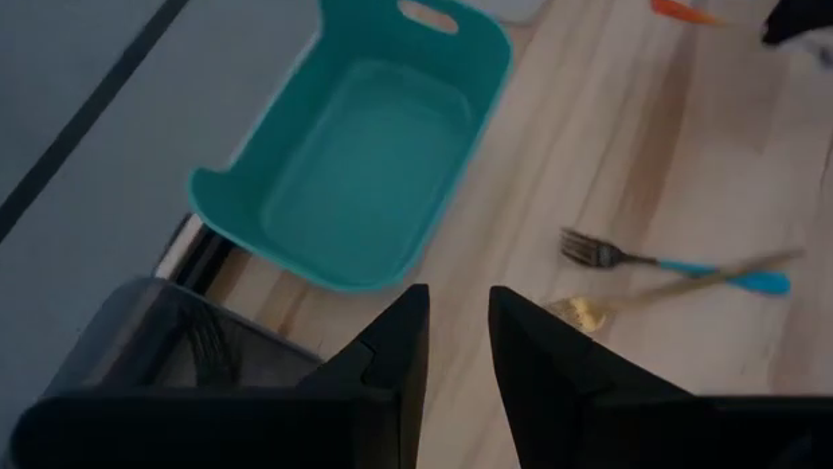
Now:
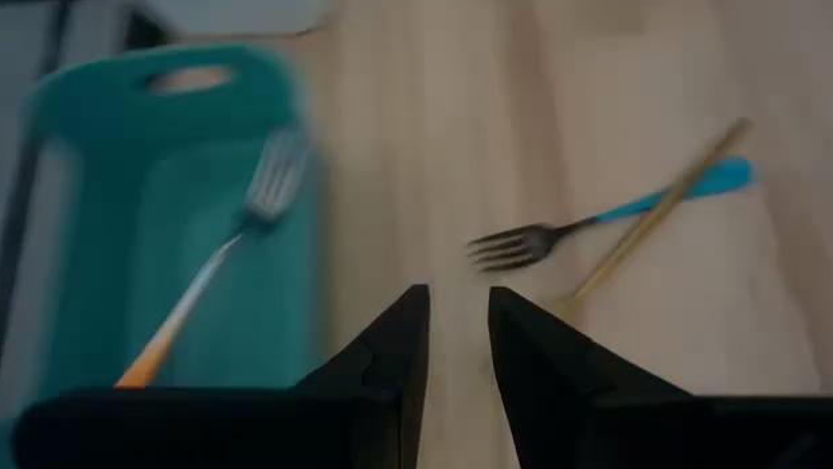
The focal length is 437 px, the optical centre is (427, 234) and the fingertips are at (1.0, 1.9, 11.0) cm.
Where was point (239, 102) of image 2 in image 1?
[450, 51]
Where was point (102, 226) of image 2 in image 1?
[311, 85]
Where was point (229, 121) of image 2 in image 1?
[433, 59]
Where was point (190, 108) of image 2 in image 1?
[413, 36]
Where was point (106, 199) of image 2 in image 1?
[322, 68]
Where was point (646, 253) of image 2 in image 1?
[680, 304]
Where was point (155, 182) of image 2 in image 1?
[353, 73]
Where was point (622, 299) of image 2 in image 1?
[646, 325]
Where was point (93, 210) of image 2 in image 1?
[312, 70]
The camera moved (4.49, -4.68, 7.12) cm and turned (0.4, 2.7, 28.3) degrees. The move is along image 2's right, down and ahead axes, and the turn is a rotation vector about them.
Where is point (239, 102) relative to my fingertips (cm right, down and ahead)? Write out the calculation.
Same point in image 1: (450, 51)
Lens distortion: small
With the camera's turn undone = (450, 51) rotated by (-0.4, -2.7, -28.3) degrees = (341, 70)
Disparity in x = 341 - 239 = 102 px
Pixels from centre = 341 - 427 = -86 px
Depth = (focal length * move right - pixels from centre * move ahead) / disparity = (437 * 4.49 - (-86) * 7.12) / 102 = (1962.13 - (-612.32)) / 102 = 2574.45 / 102 = 25.2 cm
Right of the camera = (x - centre x) * depth / focal length = (239 - 427) * 25.2 / 437 = -10.8 cm
Down from the camera = (y - centre y) * depth / focal length = (102 - 234) * 25.2 / 437 = -7.6 cm
From the fingertips = (right, down, depth) - fingertips = (-10.8, -7.6, 25.2) - (1.0, 1.9, 11.0) = (-11.8, -9.5, 14.2) cm
Would closing now pinch that exact spot? no
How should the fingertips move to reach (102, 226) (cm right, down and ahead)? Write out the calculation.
Same point in image 1: (311, 85)
Lens distortion: small
With the camera's turn undone = (311, 85) rotated by (-0.4, -2.7, -28.3) degrees = (232, 165)
Disparity in x = 232 - 102 = 130 px
Pixels from centre = 232 - 427 = -195 px
Depth = (focal length * move right - pixels from centre * move ahead) / disparity = (437 * 4.49 - (-195) * 7.12) / 130 = (1962.13 - (-1388.4)) / 130 = 3350.53 / 130 = 25.8 cm
Right of the camera ≈ -19.5 cm
Down from the camera ≈ -0.5 cm
From the fingertips = (right, down, depth) - fingertips = (-19.5, -0.5, 25.8) - (1.0, 1.9, 11.0) = (-20.5, -2.4, 14.8) cm
Would closing now pinch that exact spot? no
